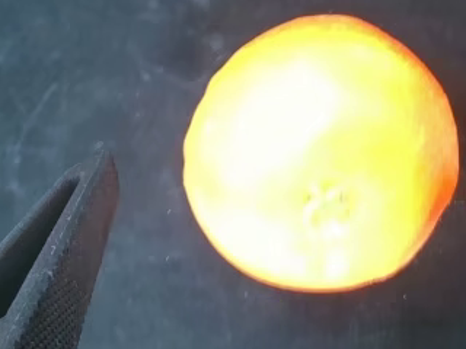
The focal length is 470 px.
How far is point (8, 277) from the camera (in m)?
0.089
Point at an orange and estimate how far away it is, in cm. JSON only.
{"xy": [319, 176], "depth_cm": 10.7}
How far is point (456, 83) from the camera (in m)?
0.151
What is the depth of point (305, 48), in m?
0.107
